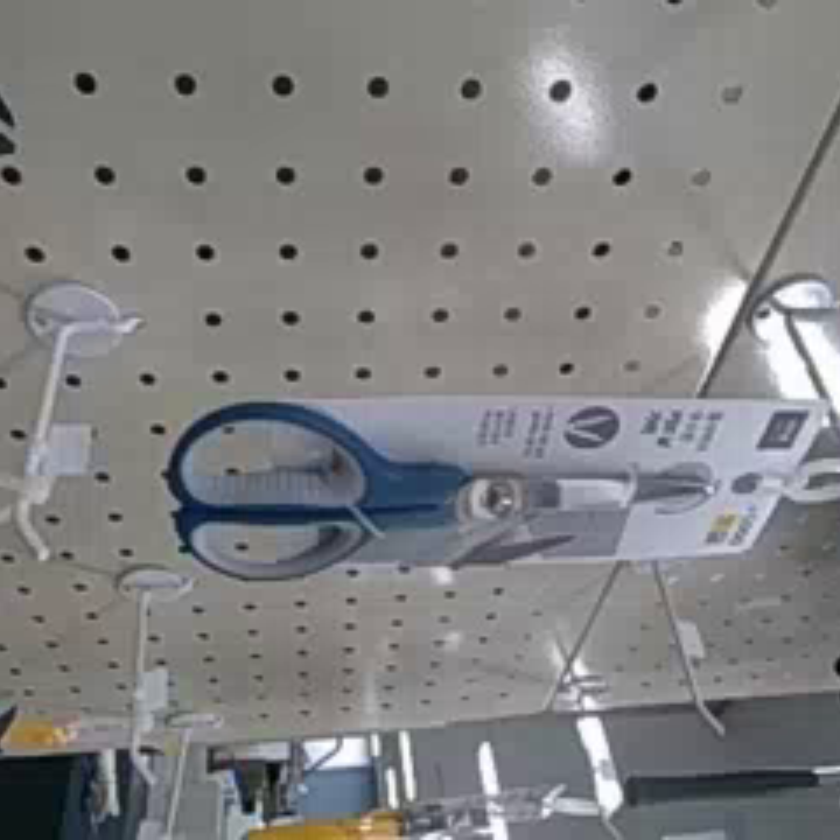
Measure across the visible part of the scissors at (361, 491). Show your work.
Actual span ≈ 12.0 cm
Endpoints: (173, 491), (558, 491)
Span in the image = 558 − 173 = 385 px
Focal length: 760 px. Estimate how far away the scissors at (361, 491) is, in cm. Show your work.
Depth = focal length × actual span ÷ span in the image = 760 × 12.0 ÷ 385 = 23.7 cm
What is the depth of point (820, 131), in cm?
25.6
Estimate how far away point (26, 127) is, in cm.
22.9
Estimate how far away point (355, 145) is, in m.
0.244
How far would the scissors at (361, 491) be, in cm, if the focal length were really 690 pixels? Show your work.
Depth = focal length × actual span ÷ span in the image = 690 × 12.0 ÷ 385 = 21.5 cm
